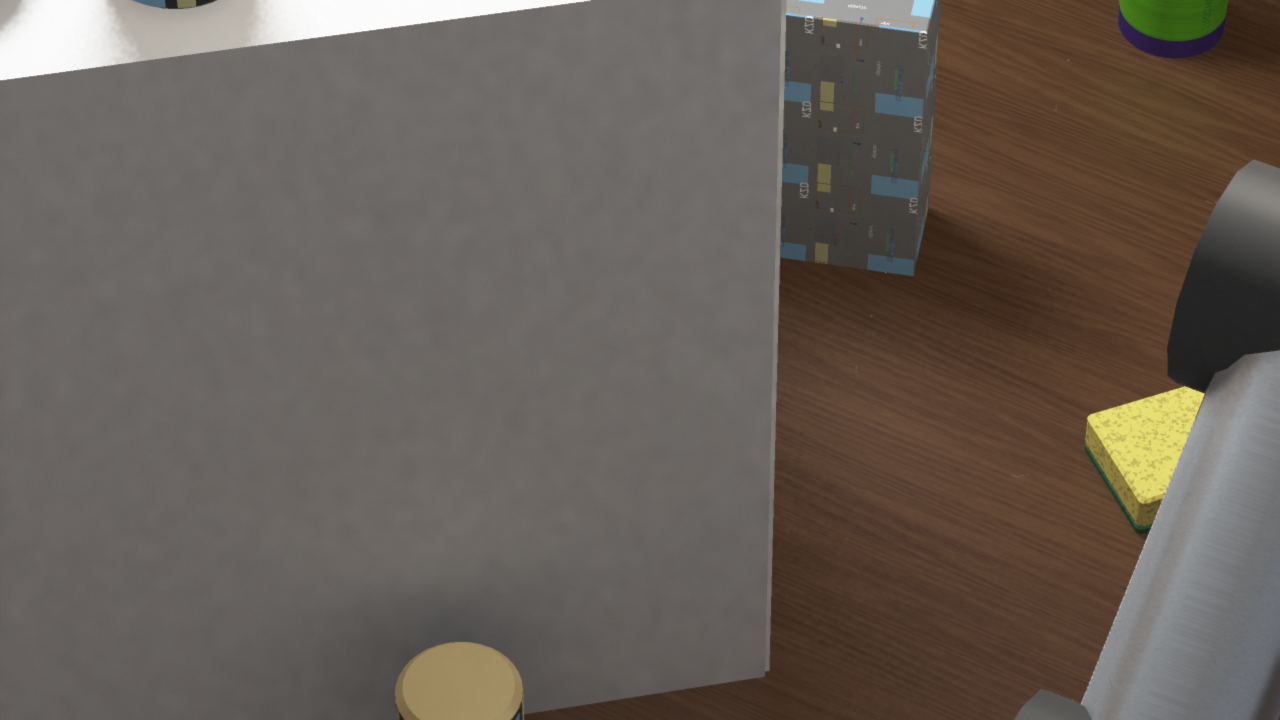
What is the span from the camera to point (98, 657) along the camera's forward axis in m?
2.25

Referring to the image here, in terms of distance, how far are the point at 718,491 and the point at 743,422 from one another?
2.06 inches

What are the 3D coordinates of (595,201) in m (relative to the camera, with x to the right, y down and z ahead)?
(-0.022, -0.077, 2.082)

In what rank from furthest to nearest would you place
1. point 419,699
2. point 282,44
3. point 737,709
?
point 737,709 > point 419,699 > point 282,44

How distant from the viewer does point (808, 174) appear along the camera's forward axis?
254.1cm

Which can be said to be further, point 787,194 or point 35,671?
point 787,194

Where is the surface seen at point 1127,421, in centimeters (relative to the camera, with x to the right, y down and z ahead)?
(28.0, 3.5, 246.3)

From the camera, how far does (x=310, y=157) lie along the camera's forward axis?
202.4 centimetres

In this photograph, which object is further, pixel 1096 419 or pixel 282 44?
pixel 1096 419

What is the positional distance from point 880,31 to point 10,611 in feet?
1.99

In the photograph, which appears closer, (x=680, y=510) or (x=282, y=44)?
(x=282, y=44)

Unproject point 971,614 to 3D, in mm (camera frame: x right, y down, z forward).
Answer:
(186, 142, 2403)

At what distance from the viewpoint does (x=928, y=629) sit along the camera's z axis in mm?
2396

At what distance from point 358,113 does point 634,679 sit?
46.7 cm

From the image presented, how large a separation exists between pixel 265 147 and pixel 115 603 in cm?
32.3

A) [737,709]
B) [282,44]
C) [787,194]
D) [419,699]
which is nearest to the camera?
[282,44]

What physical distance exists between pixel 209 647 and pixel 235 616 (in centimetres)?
2.7

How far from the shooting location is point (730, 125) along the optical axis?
6.768ft

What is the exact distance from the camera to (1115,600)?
2.41 m

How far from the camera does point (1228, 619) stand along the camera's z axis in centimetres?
176.4

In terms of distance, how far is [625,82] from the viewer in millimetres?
2029

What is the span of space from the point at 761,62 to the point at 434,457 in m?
0.29

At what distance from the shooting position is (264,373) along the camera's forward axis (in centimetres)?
212.3
